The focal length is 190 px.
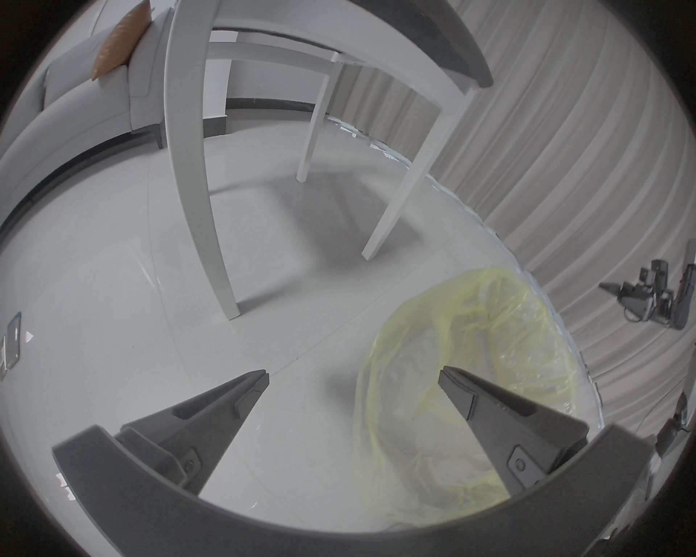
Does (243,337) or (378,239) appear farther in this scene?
(378,239)

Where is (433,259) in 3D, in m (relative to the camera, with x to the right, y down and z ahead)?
(0.283, -0.066, 0.587)

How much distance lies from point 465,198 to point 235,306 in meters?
1.389

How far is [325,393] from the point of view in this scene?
0.887ft

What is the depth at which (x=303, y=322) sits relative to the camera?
1.080ft

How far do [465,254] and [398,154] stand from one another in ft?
3.382

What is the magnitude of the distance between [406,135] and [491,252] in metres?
1.027

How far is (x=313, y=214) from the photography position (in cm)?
51.2

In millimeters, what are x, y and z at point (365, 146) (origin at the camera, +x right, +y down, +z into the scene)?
(122, -927, 1146)

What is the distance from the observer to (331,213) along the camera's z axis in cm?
54.3

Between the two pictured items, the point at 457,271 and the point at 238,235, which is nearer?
the point at 238,235

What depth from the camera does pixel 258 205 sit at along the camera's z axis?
0.461 meters

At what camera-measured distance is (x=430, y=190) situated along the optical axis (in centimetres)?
103.7

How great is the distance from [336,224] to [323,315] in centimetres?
27.8

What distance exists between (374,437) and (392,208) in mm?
422

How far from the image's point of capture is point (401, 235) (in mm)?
598

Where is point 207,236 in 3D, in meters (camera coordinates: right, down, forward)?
(-0.135, -0.041, 0.153)

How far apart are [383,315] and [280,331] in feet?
0.696

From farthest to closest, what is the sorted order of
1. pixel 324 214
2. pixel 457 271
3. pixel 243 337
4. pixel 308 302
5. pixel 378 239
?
pixel 457 271, pixel 324 214, pixel 378 239, pixel 308 302, pixel 243 337

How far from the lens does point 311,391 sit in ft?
0.874

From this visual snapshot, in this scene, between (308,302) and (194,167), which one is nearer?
(194,167)

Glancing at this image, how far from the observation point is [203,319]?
0.872 ft

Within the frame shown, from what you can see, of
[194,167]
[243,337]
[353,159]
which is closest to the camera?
[194,167]
